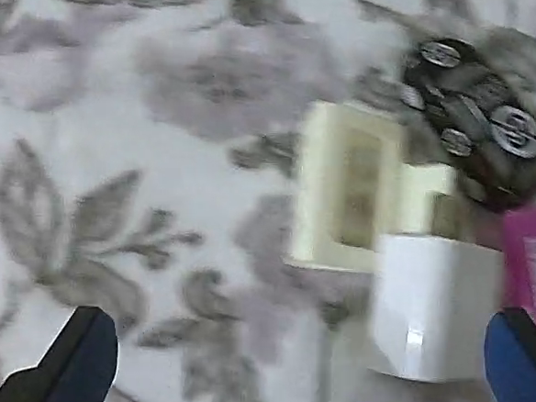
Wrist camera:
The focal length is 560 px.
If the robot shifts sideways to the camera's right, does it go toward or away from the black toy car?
toward

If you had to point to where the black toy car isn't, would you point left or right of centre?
left

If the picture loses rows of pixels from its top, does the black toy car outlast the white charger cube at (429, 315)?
no

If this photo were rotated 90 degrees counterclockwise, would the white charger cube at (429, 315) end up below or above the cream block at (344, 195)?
above

